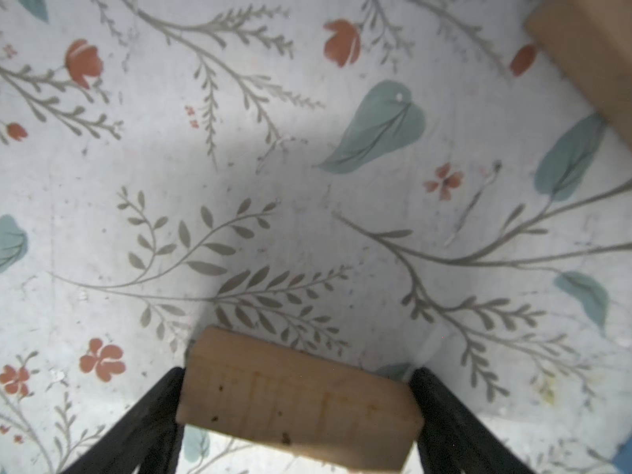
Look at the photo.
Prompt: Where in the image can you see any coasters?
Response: Can't see any coasters.

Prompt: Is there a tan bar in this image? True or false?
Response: True.

